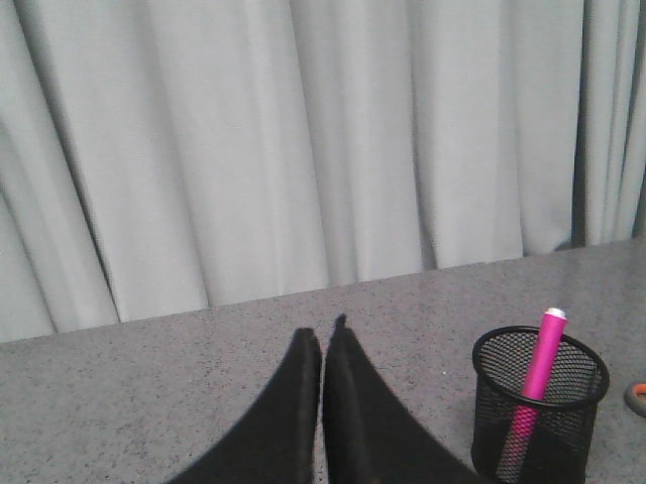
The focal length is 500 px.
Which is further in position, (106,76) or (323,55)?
(323,55)

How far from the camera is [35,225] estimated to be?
21.55 inches

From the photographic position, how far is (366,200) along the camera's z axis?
62.4 centimetres

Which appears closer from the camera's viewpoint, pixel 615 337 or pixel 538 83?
pixel 615 337

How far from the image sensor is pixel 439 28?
58.1 cm

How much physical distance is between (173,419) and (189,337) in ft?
0.42

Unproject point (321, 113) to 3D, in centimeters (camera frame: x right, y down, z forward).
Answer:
(-0.3, -13.1, 59.9)

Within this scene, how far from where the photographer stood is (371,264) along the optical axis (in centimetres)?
66.7

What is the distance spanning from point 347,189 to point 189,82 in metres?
0.23

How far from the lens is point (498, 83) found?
604 mm

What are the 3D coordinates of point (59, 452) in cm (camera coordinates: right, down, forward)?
(-22.5, 19.6, 42.7)

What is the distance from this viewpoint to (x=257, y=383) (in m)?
0.49

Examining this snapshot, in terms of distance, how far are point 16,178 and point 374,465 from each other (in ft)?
1.86

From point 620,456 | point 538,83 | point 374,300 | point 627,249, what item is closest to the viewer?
point 620,456

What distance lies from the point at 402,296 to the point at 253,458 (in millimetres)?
581

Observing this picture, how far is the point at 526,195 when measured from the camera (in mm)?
725

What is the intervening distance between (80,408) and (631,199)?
2.548 feet

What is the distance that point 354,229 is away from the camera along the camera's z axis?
2.137 ft

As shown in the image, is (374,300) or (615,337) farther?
(374,300)

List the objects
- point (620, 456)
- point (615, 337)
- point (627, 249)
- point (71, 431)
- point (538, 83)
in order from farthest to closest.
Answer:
point (627, 249) → point (538, 83) → point (615, 337) → point (71, 431) → point (620, 456)

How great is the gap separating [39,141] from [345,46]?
33.5 centimetres

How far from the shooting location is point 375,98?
578 millimetres

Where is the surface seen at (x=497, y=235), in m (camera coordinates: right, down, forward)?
(0.241, 0.019, 0.694)
